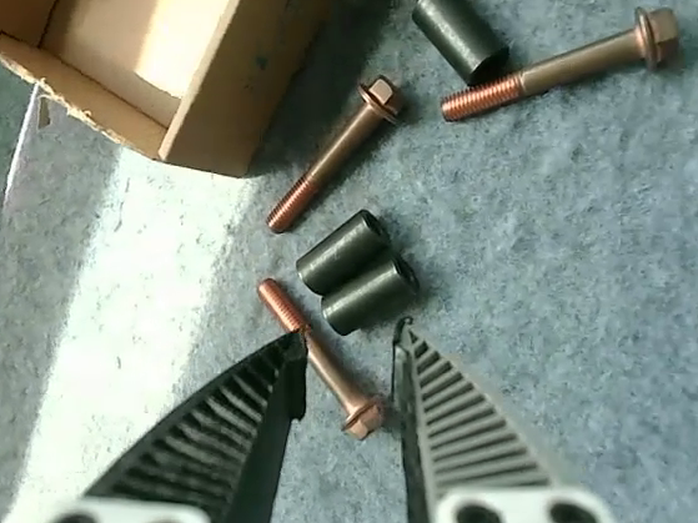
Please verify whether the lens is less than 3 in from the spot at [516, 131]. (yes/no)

no

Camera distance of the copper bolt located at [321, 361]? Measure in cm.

22.3 cm

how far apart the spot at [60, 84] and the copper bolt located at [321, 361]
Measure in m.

0.161 m

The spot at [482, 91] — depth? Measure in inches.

7.8 in

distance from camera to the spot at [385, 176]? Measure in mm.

221 mm

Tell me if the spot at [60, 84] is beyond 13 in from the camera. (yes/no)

no

